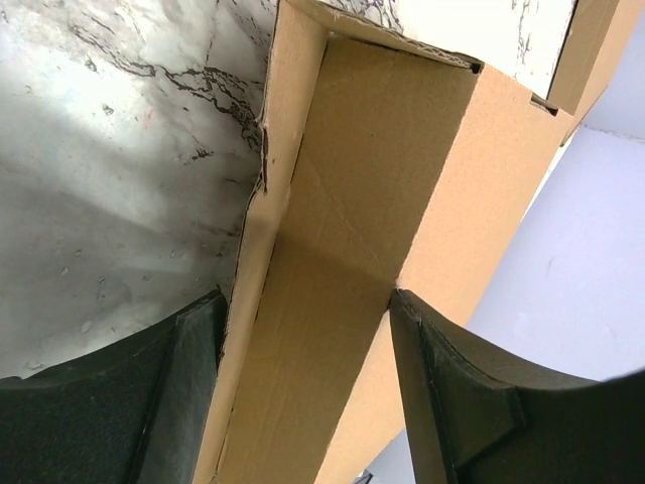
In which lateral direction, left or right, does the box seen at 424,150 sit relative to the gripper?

right

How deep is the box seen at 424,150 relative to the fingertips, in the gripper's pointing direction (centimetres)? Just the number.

1.8

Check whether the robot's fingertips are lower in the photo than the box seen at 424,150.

yes

